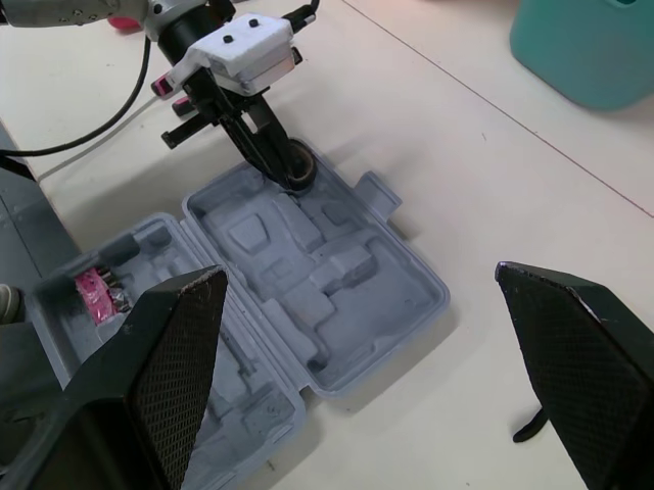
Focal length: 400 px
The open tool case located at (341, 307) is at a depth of 29.6 cm.
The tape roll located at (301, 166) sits 33.0 cm from the camera.
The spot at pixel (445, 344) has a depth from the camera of 29.2 cm.
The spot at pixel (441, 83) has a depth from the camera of 43.3 cm.
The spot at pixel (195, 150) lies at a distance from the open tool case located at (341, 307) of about 20.9 cm.
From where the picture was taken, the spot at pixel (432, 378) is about 28.1 cm away.
